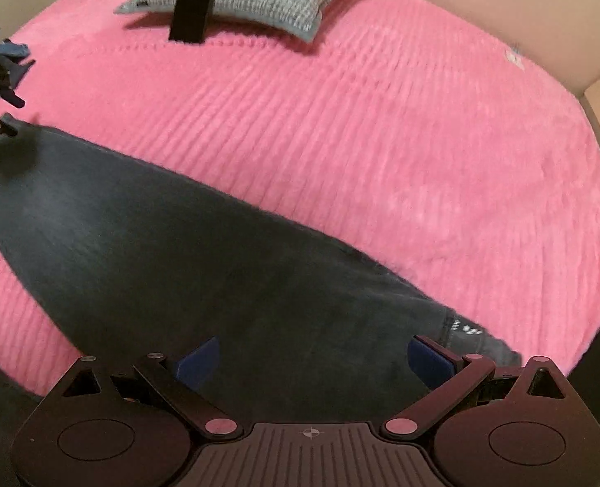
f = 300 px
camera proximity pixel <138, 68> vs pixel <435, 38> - Pixel <138, 68>.
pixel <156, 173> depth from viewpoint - 0.31 m.
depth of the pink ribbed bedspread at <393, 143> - 0.38 m.
